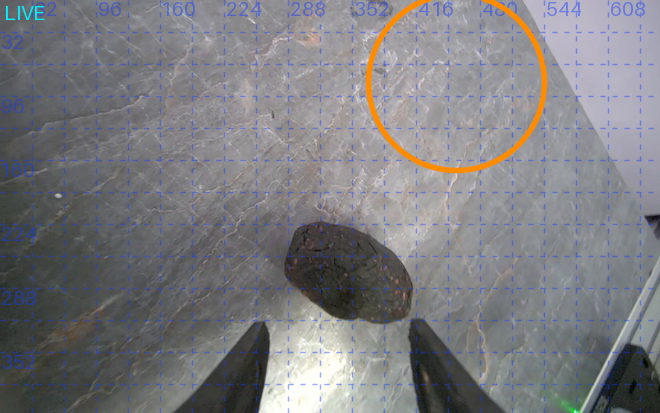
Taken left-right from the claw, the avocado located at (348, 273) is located 10 mm to the right.
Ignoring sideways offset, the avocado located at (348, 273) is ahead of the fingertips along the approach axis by 34 mm.
